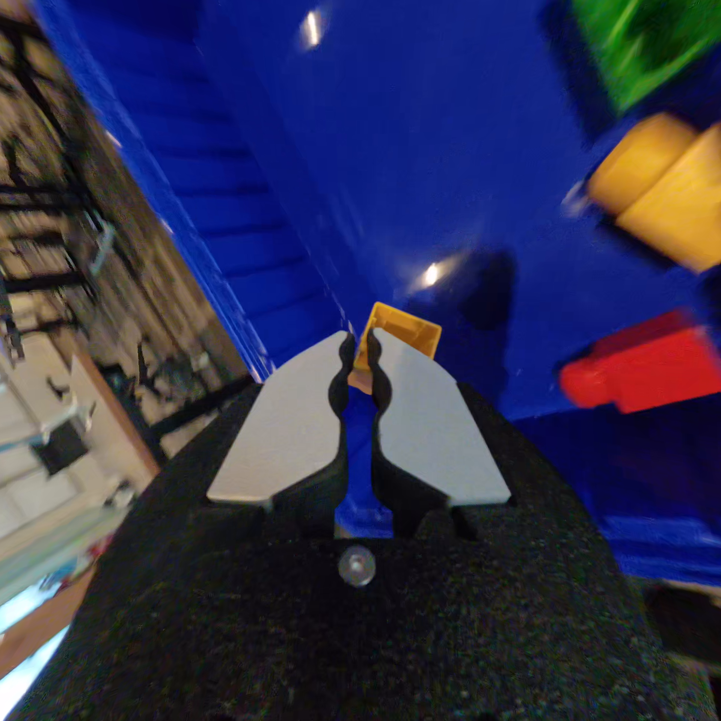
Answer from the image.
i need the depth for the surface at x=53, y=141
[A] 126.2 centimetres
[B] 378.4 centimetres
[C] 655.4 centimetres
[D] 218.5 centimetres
[D] 218.5 centimetres
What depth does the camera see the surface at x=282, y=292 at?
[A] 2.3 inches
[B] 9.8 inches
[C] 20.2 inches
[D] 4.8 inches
[B] 9.8 inches
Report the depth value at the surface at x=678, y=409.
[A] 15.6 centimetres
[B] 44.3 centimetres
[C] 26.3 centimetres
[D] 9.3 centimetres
[A] 15.6 centimetres
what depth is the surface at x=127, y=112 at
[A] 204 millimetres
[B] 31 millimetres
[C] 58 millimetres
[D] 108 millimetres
[A] 204 millimetres
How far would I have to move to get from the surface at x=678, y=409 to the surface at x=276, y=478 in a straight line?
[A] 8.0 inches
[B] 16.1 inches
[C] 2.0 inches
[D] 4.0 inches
[A] 8.0 inches
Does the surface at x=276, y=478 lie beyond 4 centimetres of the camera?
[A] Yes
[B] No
[A] Yes
